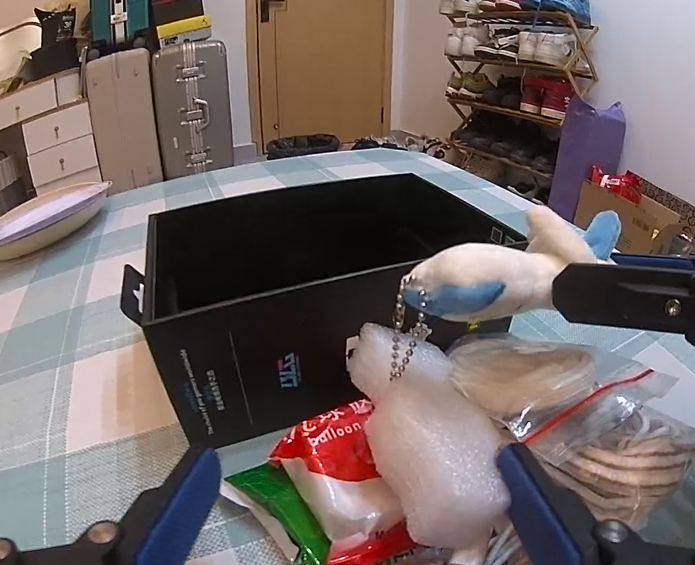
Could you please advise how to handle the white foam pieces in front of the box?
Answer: Grip them gently, since foam can easily be squashed or torn.
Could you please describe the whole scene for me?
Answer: An open black box sits on a table with a checked cloth, with colourful packets, white foam, clear plastic bags and a small plush toy near it. Robot gripper parts reach in from the edges of the view. In the background there are suitcases, drawers, a wooden door and a rack full of shoes.
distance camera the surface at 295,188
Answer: 25.1 centimetres
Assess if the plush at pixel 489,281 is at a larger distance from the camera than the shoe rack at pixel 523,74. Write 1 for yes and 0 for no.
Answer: 0
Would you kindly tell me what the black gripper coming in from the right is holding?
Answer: A white and blue plush toy.
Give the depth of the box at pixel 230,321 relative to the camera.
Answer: 14.2 centimetres
